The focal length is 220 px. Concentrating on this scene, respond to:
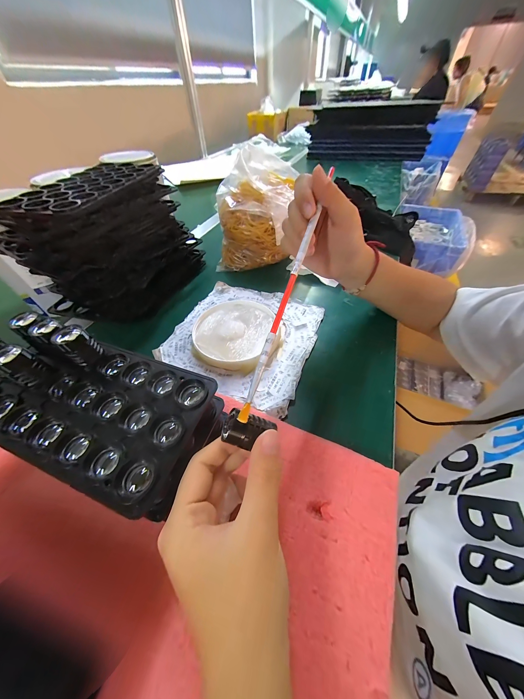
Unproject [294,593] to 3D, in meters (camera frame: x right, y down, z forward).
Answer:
(0.023, 0.171, 0.156)

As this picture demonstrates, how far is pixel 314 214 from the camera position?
19.5 centimetres

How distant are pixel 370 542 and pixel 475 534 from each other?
109mm

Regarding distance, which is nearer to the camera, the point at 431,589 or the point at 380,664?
the point at 380,664

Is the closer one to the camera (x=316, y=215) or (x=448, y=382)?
(x=316, y=215)

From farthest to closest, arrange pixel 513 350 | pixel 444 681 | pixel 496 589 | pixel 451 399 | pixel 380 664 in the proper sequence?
1. pixel 451 399
2. pixel 513 350
3. pixel 444 681
4. pixel 496 589
5. pixel 380 664

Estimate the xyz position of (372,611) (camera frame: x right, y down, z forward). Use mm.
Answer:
(74, 175, 148)

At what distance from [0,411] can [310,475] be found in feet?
0.847

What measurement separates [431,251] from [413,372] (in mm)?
654

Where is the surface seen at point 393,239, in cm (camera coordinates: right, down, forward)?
(28.1, -23.5, 47.6)

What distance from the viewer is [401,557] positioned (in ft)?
0.786

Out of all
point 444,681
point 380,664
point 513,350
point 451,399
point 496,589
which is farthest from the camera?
point 451,399

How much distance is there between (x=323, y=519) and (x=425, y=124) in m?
1.448

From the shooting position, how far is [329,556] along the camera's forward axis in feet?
0.542

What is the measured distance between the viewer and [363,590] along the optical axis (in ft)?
0.506

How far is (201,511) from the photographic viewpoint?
0.133 metres

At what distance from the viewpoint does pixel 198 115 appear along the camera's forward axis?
1.020 m

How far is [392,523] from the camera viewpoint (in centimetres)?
17.7

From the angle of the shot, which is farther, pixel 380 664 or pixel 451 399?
pixel 451 399

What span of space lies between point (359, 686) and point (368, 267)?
32.8 cm

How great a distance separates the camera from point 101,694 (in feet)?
0.437

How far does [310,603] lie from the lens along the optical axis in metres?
0.152

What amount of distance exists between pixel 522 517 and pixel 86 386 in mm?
366
